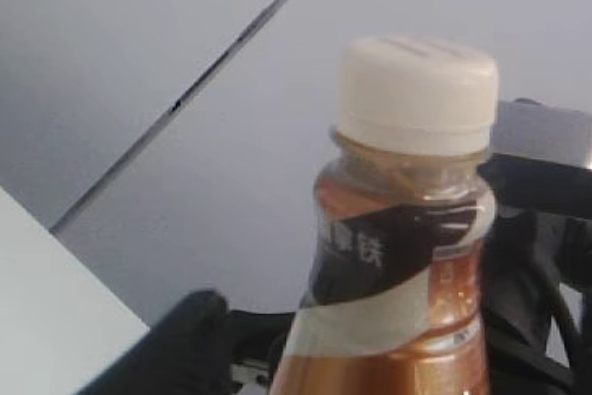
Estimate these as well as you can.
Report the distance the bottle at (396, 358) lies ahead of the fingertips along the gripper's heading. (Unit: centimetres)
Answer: About 2.2 centimeters, forward only.
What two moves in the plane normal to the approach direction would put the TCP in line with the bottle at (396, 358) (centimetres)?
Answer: 0.1 centimeters to the left and 1.8 centimeters down, roughly.
